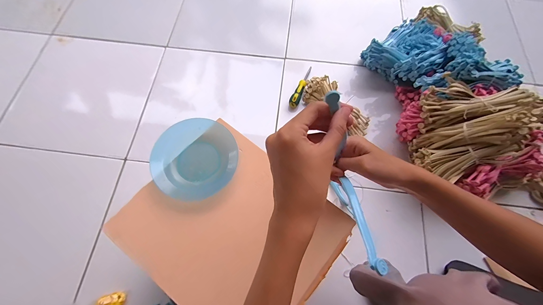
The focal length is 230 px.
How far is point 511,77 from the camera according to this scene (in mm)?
543

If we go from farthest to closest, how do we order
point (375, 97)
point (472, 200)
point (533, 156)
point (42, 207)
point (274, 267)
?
point (375, 97) > point (42, 207) > point (533, 156) > point (472, 200) > point (274, 267)

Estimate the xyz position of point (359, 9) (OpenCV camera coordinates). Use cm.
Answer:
(39.3, -64.4, 102.4)

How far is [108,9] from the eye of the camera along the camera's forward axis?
0.84m

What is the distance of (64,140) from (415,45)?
1.15m

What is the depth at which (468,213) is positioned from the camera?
272mm

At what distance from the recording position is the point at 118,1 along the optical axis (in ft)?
2.81

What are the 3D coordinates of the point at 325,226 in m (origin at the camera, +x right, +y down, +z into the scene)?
(0.083, 0.114, 0.351)

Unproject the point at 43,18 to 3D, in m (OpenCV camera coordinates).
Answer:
(-0.774, -0.455, 0.777)

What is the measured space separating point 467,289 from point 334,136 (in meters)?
0.21

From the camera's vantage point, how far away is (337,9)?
110.0cm

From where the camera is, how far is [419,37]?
0.62 meters

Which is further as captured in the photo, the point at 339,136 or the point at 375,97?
the point at 375,97

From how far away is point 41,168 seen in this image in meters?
0.59

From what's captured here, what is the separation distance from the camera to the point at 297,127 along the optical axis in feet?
0.65

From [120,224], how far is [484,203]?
467 millimetres

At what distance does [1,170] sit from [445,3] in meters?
1.57

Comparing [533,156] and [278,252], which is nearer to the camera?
[278,252]

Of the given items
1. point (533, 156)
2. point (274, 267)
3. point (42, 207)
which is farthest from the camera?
point (42, 207)

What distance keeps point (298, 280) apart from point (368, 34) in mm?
1148

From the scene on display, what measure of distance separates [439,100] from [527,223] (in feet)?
1.06

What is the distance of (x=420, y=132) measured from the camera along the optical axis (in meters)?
0.54

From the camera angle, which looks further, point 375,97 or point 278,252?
point 375,97
